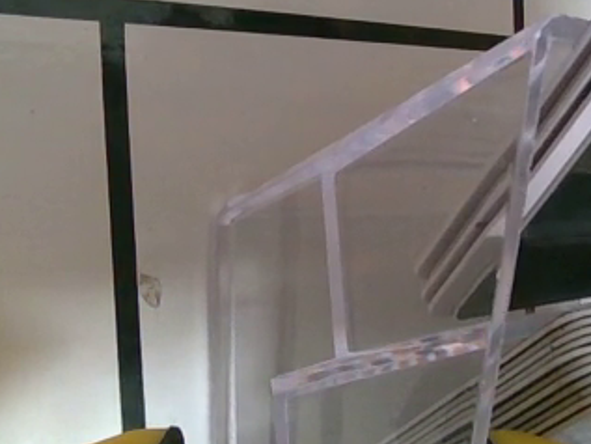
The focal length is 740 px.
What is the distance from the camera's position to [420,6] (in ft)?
0.497

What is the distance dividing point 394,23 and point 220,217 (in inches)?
2.18

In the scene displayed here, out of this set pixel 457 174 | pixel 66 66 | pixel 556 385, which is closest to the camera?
pixel 556 385

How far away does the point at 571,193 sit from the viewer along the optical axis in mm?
87

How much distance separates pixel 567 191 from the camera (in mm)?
86

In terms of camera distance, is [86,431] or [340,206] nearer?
[86,431]

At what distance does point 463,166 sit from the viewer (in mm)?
157

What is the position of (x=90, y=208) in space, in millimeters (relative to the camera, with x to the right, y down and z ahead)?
(-31, -2, 113)

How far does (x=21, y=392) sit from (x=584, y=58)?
8.8 centimetres

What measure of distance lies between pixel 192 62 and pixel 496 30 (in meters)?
0.079

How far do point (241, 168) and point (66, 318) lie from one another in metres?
0.038

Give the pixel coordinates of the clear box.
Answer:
(357,305)

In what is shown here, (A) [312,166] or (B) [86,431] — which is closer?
(B) [86,431]

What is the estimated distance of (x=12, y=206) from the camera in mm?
106

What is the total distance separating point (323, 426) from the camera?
13.6 cm

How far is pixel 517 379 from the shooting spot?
90 millimetres

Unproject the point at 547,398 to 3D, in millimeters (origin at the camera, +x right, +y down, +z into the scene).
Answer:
(30, 21, 89)

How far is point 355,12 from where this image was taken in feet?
0.464
